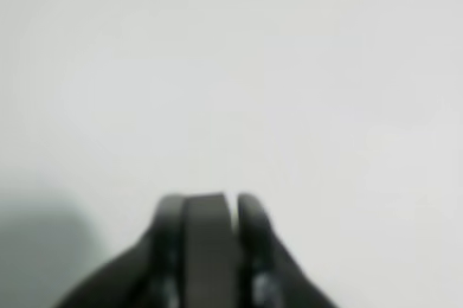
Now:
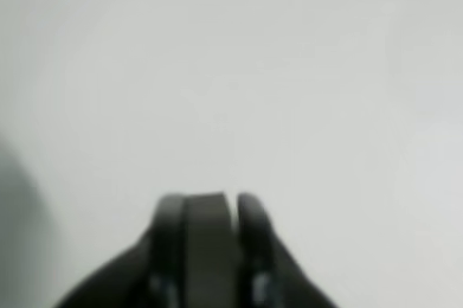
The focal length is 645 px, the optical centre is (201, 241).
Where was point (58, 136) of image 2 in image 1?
out of view
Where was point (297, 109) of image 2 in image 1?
[65, 189]
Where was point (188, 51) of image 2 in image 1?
out of view
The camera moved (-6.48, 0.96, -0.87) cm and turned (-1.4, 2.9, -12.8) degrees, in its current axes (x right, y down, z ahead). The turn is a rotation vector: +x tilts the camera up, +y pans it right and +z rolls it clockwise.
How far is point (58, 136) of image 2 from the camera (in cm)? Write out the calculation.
Match in image 1: out of view, so can't triangulate
Estimated depth ≈ 18.3 cm
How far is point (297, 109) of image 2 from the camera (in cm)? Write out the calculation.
Match in image 1: (65, 189)
Lens distortion: small
Corrected for the turn = (65, 189) rotated by (1.4, -2.9, 12.8) degrees = (47, 140)
Disparity in x = 47 - 297 = -250 px
Pixels from centre = 47 - 201 = -154 px
Depth = (focal length * move right - pixels from centre * move ahead) / disparity = (645 * (-6.48) - (-154) * (-0.87)) / (-250) = (-4179.6 - 133.98) / (-250) = -4313.58 / (-250) = 17.3 cm
